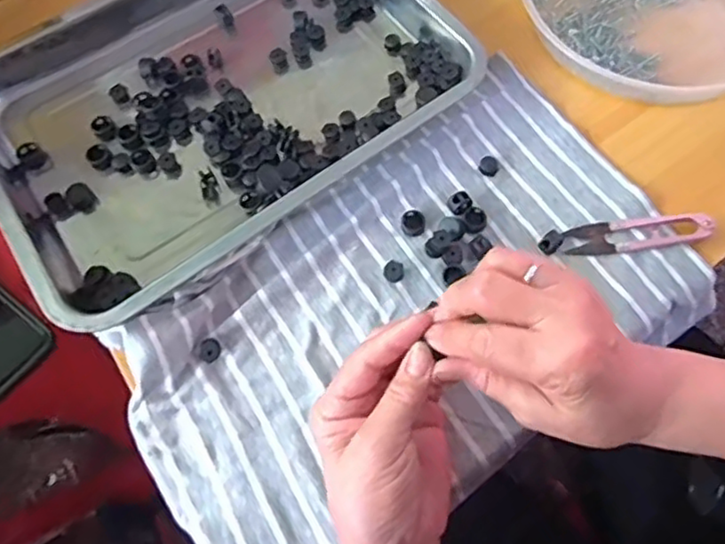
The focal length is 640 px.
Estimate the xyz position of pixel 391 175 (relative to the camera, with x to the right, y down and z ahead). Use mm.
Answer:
(22, -72, 467)

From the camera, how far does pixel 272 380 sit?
43.0 centimetres

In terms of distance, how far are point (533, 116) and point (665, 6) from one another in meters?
0.166

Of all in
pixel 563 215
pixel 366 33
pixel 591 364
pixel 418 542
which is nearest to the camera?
pixel 591 364

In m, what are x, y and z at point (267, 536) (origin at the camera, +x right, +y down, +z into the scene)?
(-0.052, 0.148, 0.398)

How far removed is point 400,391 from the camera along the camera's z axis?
0.358 metres

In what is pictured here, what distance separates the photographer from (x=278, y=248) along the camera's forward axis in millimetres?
456

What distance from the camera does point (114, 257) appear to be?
46.3 cm

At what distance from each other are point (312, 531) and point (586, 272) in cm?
23.5

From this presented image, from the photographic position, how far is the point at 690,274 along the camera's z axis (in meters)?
0.423

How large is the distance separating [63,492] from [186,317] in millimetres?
625

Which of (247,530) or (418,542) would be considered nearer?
(418,542)

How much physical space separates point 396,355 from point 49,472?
30.63 inches

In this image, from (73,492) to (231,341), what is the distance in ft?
1.992

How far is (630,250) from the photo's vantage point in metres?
0.435

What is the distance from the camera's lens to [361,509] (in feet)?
1.138

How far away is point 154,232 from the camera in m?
0.474

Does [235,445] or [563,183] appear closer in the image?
[235,445]

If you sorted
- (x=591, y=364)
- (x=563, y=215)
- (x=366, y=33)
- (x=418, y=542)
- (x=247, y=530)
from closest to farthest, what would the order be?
1. (x=591, y=364)
2. (x=418, y=542)
3. (x=247, y=530)
4. (x=563, y=215)
5. (x=366, y=33)

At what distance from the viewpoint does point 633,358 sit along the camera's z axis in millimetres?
341

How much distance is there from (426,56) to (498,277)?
0.237 metres

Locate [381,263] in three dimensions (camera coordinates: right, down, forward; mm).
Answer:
(14, -7, 448)

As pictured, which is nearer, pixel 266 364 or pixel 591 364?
pixel 591 364
